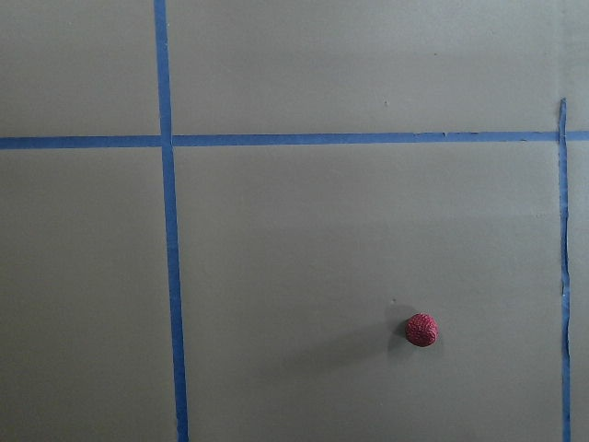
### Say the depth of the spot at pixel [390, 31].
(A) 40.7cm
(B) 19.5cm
(A)

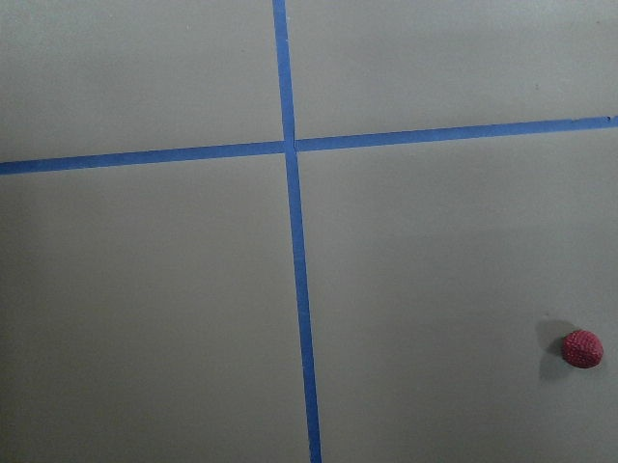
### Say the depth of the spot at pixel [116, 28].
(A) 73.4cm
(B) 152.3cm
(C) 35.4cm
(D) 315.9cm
(C)

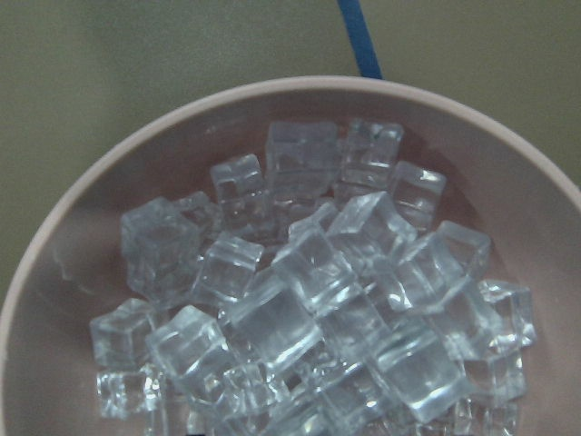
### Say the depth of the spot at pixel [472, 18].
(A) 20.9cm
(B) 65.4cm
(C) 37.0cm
(A)

